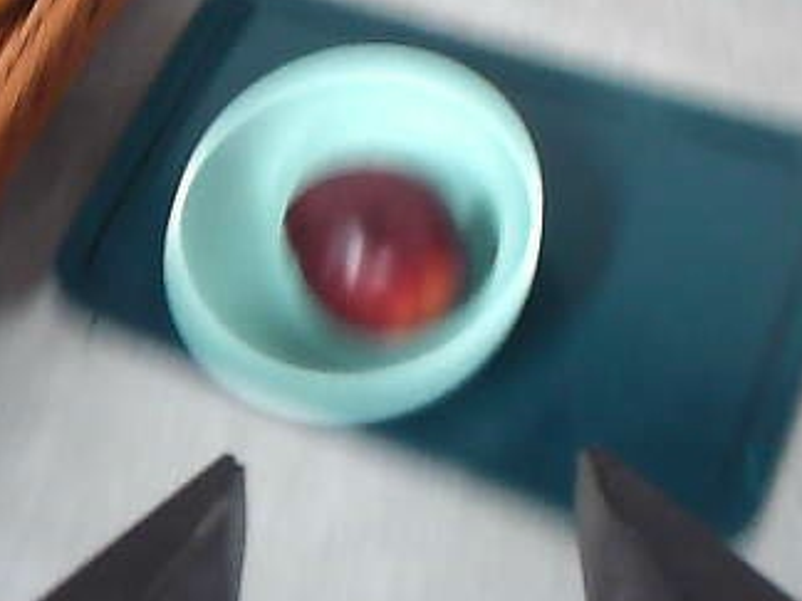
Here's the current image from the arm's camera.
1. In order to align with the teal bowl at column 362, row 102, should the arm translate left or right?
left
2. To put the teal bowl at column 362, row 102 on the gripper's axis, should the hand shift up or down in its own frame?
down
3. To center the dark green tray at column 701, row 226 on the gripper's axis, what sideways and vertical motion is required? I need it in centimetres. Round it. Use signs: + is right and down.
10, 7
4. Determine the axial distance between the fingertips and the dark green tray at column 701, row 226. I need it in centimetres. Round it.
26
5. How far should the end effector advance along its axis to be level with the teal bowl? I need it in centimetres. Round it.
26
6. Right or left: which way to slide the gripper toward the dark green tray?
right
